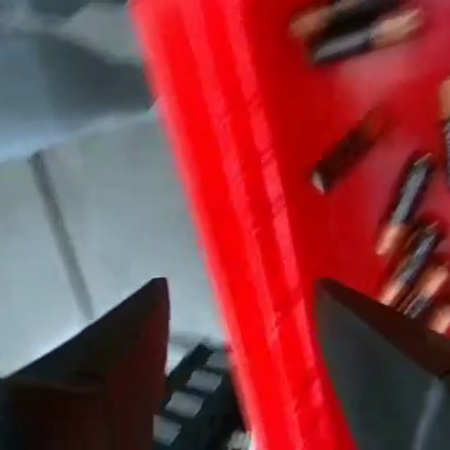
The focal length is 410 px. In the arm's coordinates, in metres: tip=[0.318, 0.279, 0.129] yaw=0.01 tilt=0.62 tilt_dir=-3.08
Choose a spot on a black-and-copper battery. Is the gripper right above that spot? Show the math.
Black-and-copper battery: at (416, 176)
Going straight down, the gripper lands at: (377, 185)
Gap right in the image ≈ 0.017 m
Gap up in the image ≈ 0.008 m
Image right, in the arm's axes = (cos(yaw), sin(yaw)) = (cos(0.01), sin(0.01)) = (1.000, 0.010)
Image up, in the arm's axes = (-sin(yaw), cos(yaw)) = (-0.010, 1.000)
Move = gap right * image right + gap up * image up = 0.017 * (1.000, 0.010) + 0.008 * (-0.010, 1.000) = (0.017, 0.008) m
Target = tip + move = (0.318, 0.279) + (0.017, 0.008) = (0.335, 0.287) m
Distance to move = sqrt(0.017^2 + 0.008^2) = 0.019 m
Lined up (within 0.02 m)? 0.019 < 0.02, so yes
